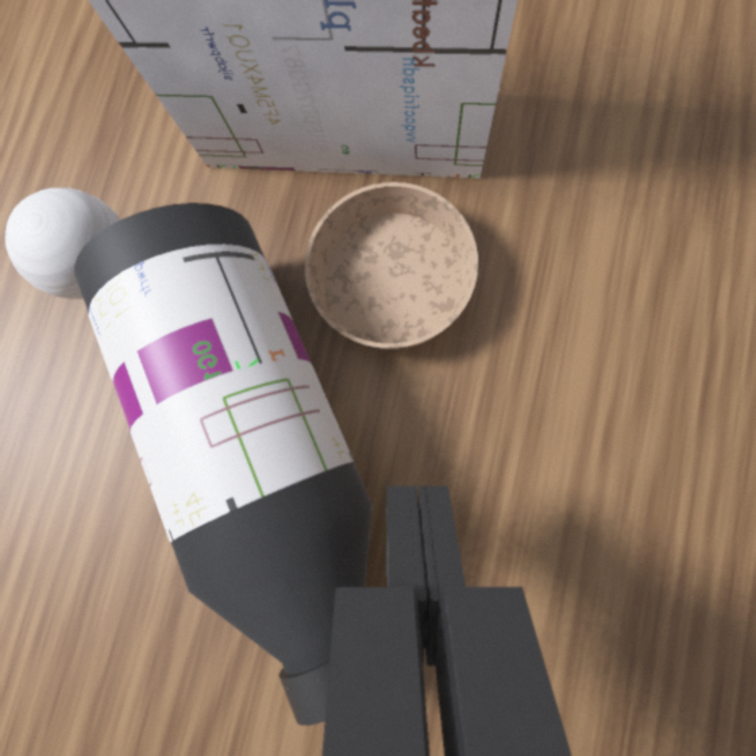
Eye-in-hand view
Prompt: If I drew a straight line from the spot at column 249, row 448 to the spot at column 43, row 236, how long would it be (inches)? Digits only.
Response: 4.2

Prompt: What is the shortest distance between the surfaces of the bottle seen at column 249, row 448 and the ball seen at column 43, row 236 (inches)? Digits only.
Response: 0.3

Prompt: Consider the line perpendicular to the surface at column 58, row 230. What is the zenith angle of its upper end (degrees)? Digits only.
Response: 24

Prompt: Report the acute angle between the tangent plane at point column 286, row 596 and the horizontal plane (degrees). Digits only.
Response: 30

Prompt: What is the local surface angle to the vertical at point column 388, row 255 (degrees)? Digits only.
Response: 90

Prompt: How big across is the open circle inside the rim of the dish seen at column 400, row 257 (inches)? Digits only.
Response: 2.3

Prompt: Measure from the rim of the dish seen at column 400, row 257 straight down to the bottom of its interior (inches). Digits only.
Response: 0.6

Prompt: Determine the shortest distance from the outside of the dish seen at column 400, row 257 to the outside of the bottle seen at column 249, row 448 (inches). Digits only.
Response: 0.4

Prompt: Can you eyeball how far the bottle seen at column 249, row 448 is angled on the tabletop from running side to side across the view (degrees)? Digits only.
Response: 66

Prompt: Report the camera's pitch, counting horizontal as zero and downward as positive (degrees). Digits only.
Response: 80

